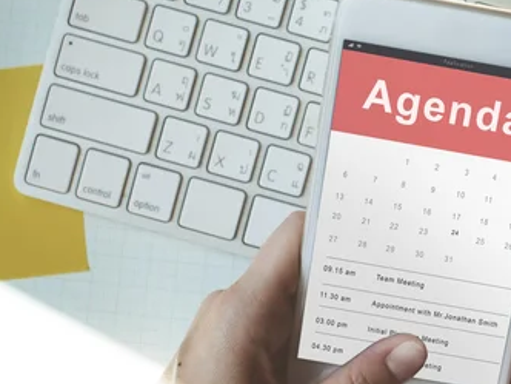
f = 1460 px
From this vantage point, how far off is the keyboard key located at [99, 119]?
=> The depth is 52.0 centimeters.
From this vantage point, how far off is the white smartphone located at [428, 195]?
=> The depth is 47.8 centimeters.
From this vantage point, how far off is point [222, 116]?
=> The depth is 51.8 centimeters.
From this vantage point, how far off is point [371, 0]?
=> The depth is 47.1 centimeters.
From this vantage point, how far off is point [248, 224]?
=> The depth is 52.1 centimeters.
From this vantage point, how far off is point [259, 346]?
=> The depth is 48.3 centimeters.
